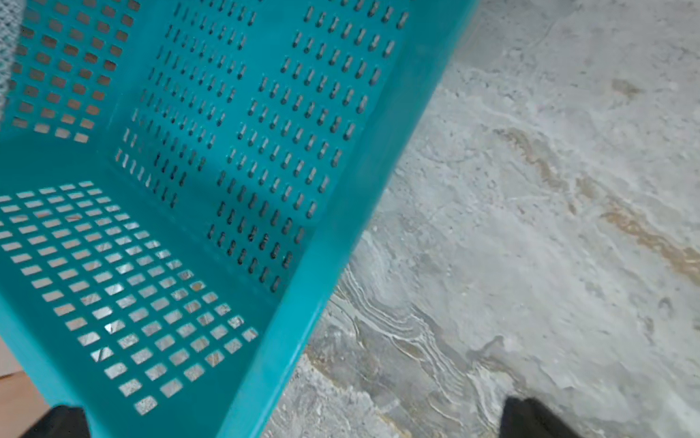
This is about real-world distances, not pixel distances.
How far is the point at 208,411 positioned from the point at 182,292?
67mm

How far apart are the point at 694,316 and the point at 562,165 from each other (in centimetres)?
6.9

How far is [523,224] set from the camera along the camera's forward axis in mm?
218

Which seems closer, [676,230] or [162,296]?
[676,230]

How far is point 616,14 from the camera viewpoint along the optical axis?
200mm

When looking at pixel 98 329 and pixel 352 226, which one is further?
pixel 98 329

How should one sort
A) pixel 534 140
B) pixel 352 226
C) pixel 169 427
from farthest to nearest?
pixel 534 140
pixel 169 427
pixel 352 226

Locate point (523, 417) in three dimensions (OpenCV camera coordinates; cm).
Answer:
(3.2, 3.4, 9.6)

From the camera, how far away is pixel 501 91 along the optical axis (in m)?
0.22

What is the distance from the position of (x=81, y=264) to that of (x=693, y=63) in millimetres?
292

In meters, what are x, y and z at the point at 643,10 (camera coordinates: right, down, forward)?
(0.122, -0.083, 0.197)

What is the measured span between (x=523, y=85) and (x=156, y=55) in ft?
0.75

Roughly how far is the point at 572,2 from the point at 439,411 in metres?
0.19

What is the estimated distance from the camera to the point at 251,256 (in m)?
0.27

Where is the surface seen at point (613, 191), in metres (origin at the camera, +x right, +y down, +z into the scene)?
(0.108, -0.013, 0.205)

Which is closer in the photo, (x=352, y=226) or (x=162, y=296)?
(x=352, y=226)

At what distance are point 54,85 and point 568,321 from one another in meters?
0.31

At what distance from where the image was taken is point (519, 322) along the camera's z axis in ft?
0.73

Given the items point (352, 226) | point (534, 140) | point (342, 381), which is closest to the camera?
point (352, 226)

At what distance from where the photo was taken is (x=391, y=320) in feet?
0.80

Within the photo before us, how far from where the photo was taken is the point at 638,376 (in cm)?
20.7

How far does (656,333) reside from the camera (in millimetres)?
203

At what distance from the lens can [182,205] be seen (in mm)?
285
